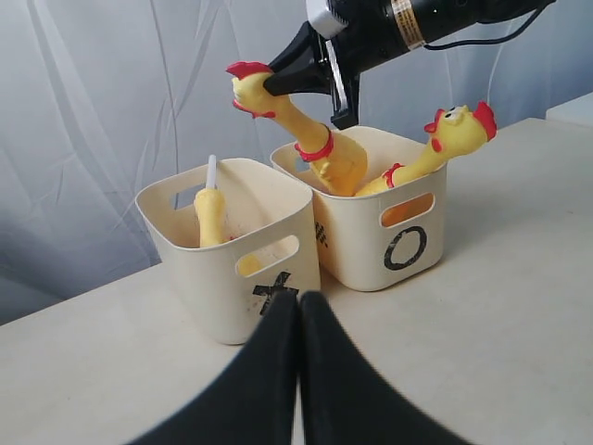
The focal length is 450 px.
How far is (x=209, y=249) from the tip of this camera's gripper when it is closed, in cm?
36.0

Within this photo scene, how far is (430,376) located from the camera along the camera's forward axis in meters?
0.460

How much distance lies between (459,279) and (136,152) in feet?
1.865

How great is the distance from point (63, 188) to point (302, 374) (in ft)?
2.612

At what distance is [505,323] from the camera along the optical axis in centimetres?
51.0

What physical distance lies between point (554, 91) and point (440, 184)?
32.14 inches

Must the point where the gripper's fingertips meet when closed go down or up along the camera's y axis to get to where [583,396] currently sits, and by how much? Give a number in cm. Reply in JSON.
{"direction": "down", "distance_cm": 14.4}

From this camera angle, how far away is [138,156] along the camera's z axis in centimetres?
81.2

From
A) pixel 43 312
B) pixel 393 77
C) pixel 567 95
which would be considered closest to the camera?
pixel 43 312

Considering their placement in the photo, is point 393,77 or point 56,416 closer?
point 56,416

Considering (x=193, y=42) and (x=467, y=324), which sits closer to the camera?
(x=467, y=324)

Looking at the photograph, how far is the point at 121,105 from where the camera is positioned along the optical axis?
76.9 centimetres

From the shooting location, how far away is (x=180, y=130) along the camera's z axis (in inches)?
32.58

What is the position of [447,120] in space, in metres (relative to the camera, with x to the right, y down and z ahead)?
(0.157, -0.083, 0.473)

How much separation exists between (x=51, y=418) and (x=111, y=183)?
0.422 m

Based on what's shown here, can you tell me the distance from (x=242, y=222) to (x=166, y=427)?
0.675m

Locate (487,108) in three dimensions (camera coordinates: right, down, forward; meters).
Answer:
(0.192, -0.092, 0.459)

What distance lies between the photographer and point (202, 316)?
1.766 ft

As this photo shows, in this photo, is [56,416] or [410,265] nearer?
[56,416]

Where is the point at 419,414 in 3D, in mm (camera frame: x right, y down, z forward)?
(18, 31, 67)

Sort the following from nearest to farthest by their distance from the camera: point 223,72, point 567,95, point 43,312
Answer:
point 43,312 < point 223,72 < point 567,95

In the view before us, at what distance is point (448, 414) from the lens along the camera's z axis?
1.379ft

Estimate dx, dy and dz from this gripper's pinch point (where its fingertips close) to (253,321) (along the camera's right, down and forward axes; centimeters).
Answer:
(-5.0, 10.7, 40.8)

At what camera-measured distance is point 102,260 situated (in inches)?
34.02

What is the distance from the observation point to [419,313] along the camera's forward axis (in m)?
0.543

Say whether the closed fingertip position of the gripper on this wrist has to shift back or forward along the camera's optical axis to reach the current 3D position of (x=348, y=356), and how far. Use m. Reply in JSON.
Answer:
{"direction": "back", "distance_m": 0.035}

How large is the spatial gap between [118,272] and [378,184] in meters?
0.566
